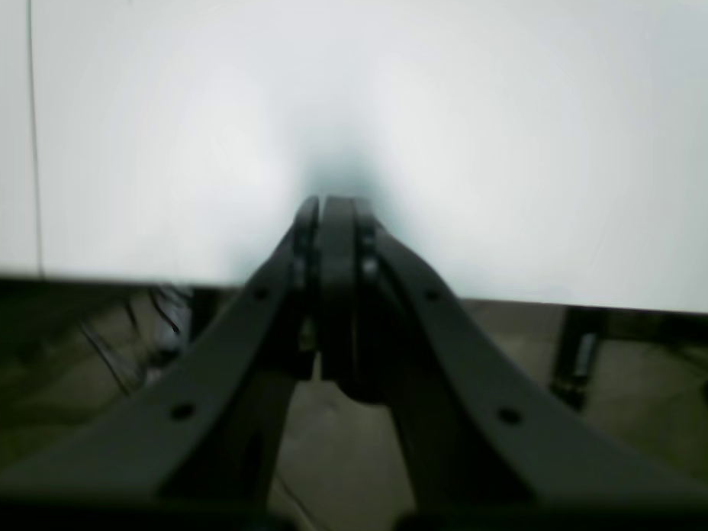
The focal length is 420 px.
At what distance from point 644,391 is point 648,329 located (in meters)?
0.163

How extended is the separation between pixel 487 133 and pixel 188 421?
6.67 inches

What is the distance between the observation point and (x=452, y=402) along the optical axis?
6.2cm

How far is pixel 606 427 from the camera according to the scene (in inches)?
41.79

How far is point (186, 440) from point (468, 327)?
0.048 metres

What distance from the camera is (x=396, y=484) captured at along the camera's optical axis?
3.375 ft

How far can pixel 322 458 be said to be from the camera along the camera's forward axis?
39.28 inches

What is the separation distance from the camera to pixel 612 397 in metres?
1.048

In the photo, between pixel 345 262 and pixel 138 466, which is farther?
pixel 345 262

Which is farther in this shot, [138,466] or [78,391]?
[78,391]

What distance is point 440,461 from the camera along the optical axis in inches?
2.75

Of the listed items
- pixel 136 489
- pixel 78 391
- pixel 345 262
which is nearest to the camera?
pixel 136 489

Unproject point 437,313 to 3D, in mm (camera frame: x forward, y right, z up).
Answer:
(78, 16, -9)

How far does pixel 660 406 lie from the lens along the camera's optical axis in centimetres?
106.7

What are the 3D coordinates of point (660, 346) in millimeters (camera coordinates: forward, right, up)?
(1035, 748, -198)

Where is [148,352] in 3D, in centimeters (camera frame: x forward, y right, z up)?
(88.9, -44.3, -18.6)

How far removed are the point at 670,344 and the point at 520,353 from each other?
388mm

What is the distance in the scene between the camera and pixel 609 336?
101.6 centimetres

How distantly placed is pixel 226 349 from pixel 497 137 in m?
0.156

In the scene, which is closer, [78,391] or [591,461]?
[591,461]

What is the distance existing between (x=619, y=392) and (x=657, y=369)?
0.110 m

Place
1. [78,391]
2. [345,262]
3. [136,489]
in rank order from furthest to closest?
[78,391]
[345,262]
[136,489]

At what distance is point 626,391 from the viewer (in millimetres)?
1050
